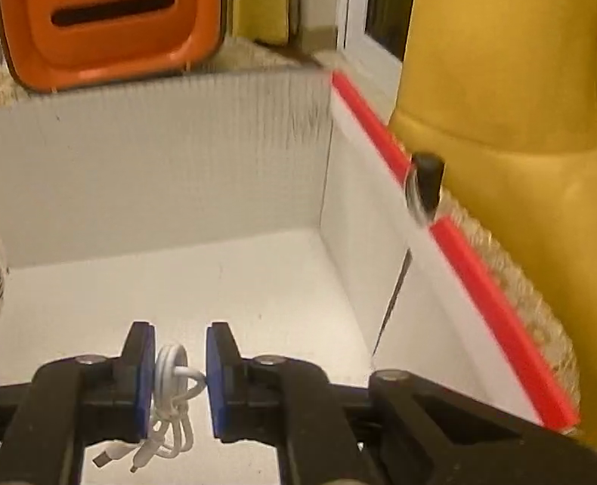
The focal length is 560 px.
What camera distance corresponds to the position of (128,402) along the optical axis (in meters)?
0.09

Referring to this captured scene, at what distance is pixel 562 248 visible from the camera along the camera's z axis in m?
0.39

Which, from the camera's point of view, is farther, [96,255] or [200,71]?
[200,71]

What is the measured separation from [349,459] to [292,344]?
223 millimetres

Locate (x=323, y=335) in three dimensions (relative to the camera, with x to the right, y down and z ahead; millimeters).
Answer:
(14, 49, 296)

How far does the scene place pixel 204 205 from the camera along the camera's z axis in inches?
12.42

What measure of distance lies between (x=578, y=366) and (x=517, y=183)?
0.15 metres

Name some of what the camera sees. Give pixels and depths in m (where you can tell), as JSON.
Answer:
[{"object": "yellow chair", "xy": [535, 65], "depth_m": 0.374}, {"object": "coiled white cable", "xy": [172, 412]}, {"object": "tissue holder", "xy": [112, 12], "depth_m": 0.406}, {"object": "box", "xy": [81, 163], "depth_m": 0.272}]

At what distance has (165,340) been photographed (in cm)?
28.4

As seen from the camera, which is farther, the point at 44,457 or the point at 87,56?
the point at 87,56

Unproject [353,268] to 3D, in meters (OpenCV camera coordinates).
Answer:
(0.029, 0.014, 0.300)

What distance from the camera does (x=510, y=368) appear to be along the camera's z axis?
0.17 m

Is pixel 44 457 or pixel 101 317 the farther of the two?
pixel 101 317

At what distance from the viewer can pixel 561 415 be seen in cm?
14.7

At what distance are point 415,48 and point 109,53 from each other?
257mm

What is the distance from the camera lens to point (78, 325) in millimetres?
284

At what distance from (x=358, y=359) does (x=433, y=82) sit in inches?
9.75

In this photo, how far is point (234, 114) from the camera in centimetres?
28.1
